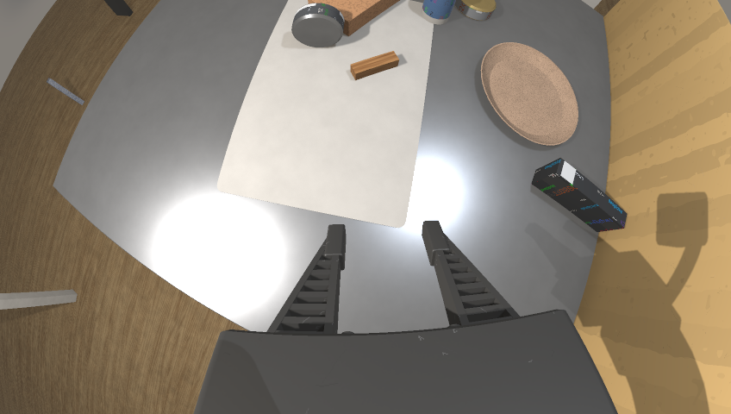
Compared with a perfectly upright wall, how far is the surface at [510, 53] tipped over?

53 degrees

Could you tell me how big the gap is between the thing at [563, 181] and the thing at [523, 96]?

0.038 m

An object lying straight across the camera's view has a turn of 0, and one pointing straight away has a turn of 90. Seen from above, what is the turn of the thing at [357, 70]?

25 degrees

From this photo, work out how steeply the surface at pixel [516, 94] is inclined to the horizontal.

0 degrees

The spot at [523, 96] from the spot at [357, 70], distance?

0.306 m

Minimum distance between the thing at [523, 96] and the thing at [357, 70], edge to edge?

0.142 m

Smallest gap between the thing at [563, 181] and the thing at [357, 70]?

0.294 m

